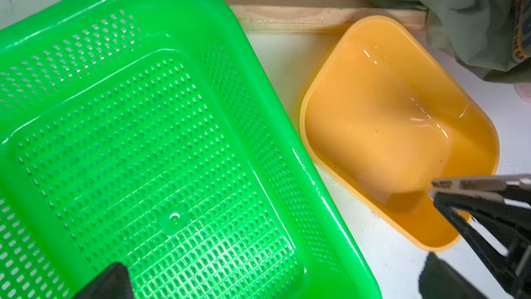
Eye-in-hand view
the green basket at column 97, row 139 forward distance from tips along the tool axis	18.5 cm
the yellow tray at column 395, row 128 left-right relation to gripper	right
forward gap from the jaw tips along the tool axis to the yellow tray at column 395, row 128	27.1 cm
